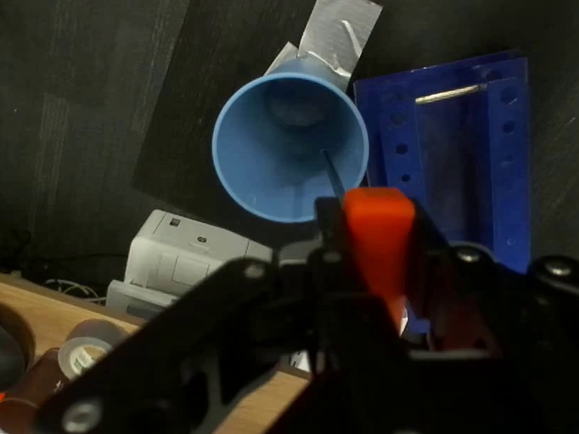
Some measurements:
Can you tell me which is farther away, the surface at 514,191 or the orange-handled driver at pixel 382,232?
The surface at 514,191 is more distant.
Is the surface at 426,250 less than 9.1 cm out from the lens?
no
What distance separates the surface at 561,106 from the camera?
I'd say 43.6 cm.
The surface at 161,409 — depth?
Depth: 8.4 cm.
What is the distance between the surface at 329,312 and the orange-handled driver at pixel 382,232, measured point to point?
About 5.8 cm apart.
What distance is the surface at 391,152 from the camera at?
Approximately 42.0 cm.
